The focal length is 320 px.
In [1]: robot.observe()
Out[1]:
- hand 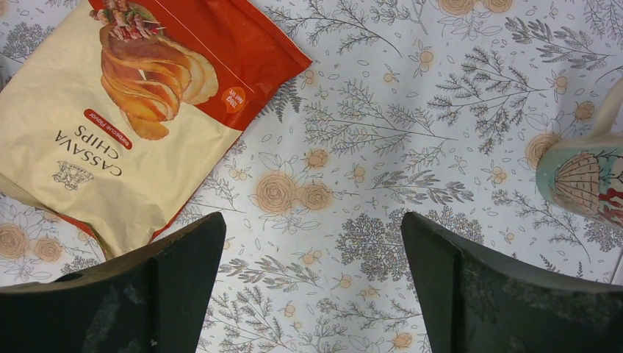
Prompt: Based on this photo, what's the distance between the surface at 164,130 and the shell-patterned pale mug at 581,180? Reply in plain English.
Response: As the crow flies, the surface at 164,130 to the shell-patterned pale mug at 581,180 is 14.5 inches.

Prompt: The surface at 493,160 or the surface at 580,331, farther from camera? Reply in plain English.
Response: Looking at the surface at 493,160 and the surface at 580,331, the one further back is the surface at 493,160.

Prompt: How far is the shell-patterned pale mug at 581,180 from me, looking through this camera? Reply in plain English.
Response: The range from the camera to the shell-patterned pale mug at 581,180 is 10.4 inches.

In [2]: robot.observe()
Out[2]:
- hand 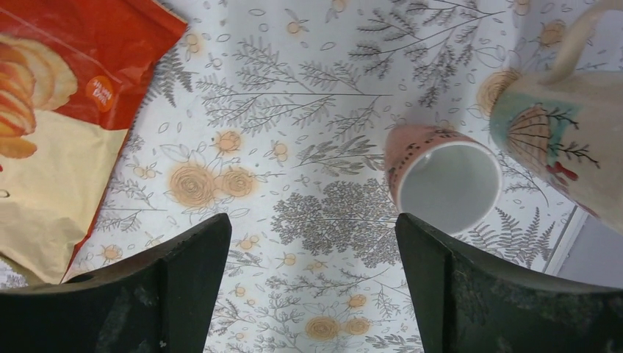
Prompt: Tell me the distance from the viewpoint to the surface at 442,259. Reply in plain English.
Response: In camera coordinates, the surface at 442,259 has a depth of 3.8 inches.

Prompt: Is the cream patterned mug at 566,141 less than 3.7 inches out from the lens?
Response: No.

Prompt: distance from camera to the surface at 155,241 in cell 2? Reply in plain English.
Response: Relative to the camera, the surface at 155,241 in cell 2 sits at a depth of 12.3 inches.

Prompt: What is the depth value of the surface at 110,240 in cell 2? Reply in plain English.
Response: The surface at 110,240 in cell 2 is at a depth of 12.2 inches.

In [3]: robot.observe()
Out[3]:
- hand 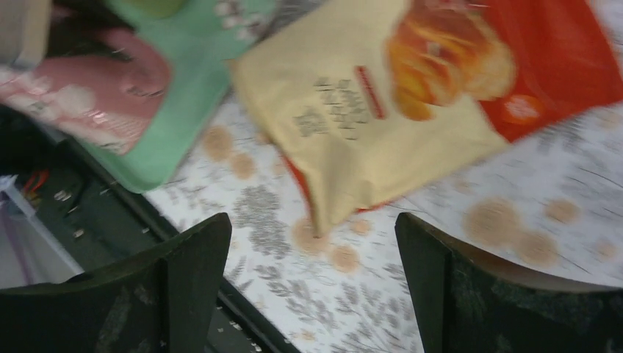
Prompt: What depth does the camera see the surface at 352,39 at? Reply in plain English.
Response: The camera is separated from the surface at 352,39 by 10.8 inches.

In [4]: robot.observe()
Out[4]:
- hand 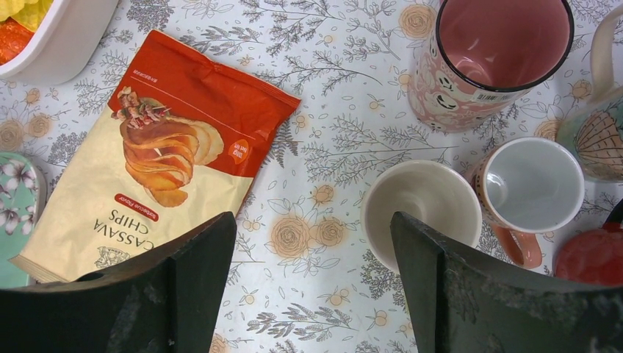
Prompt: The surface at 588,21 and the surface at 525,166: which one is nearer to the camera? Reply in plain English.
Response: Between the surface at 588,21 and the surface at 525,166, the lens is nearest to the surface at 525,166.

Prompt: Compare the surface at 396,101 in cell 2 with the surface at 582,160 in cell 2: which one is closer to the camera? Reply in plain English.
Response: Looking at the surface at 396,101 in cell 2 and the surface at 582,160 in cell 2, the camera sits closer to the surface at 582,160 in cell 2.

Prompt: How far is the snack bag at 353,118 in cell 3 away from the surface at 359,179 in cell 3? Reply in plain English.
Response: A straight line from the snack bag at 353,118 in cell 3 to the surface at 359,179 in cell 3 would be 2.3 inches long.

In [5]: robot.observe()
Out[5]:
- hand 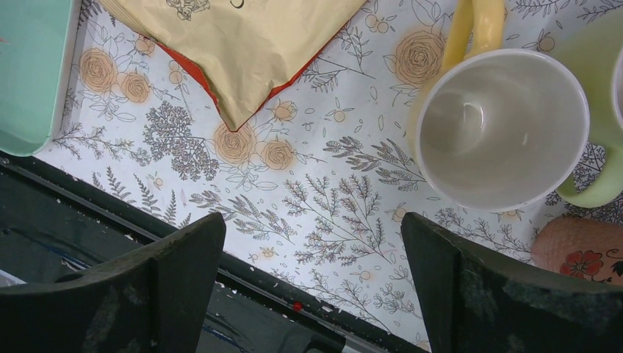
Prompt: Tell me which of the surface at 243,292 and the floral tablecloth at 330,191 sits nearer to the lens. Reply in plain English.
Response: Comparing the surface at 243,292 with the floral tablecloth at 330,191, the nearer to the camera is the floral tablecloth at 330,191.

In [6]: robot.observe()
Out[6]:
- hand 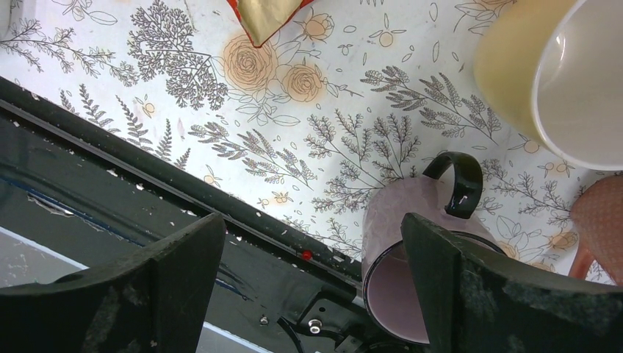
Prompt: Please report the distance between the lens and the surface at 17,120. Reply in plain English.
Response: The surface at 17,120 sits 10.6 inches from the camera.

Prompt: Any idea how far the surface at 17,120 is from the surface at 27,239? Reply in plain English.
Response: The straight-line distance between the surface at 17,120 and the surface at 27,239 is 4.9 inches.

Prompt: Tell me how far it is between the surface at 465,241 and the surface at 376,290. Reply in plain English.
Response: As the crow flies, the surface at 465,241 to the surface at 376,290 is 4.7 inches.

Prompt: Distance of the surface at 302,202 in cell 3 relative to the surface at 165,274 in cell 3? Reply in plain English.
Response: The surface at 165,274 in cell 3 and the surface at 302,202 in cell 3 sit about 9.8 inches from each other.

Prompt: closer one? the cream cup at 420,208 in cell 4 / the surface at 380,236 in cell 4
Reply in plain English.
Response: Between the cream cup at 420,208 in cell 4 and the surface at 380,236 in cell 4, the one more in the foreground is the surface at 380,236 in cell 4.

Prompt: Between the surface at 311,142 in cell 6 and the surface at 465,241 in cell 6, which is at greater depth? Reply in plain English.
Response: Comparing the surface at 465,241 in cell 6 and the surface at 311,142 in cell 6, the more distant object is the surface at 311,142 in cell 6.

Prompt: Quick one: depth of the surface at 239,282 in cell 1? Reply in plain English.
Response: The distance from the camera to the surface at 239,282 in cell 1 comes out to 13.4 inches.

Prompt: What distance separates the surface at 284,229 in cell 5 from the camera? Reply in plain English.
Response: Seen from the camera, the surface at 284,229 in cell 5 lies at a depth of 11.8 inches.

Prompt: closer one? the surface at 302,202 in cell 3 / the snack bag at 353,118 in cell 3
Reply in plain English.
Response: In the depth comparison of the surface at 302,202 in cell 3 and the snack bag at 353,118 in cell 3, the closer one is the snack bag at 353,118 in cell 3.

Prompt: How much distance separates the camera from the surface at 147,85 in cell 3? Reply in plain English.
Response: The surface at 147,85 in cell 3 appears at a camera distance of 9.1 inches.

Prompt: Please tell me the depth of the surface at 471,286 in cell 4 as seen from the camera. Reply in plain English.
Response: The scene depth at the surface at 471,286 in cell 4 is 2.9 inches.

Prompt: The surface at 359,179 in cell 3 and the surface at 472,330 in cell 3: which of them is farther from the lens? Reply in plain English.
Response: Of the pair the surface at 359,179 in cell 3 and the surface at 472,330 in cell 3, the one farther out is the surface at 359,179 in cell 3.

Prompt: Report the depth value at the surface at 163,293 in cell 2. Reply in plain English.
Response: The estimated depth of the surface at 163,293 in cell 2 from the camera is 3.3 inches.

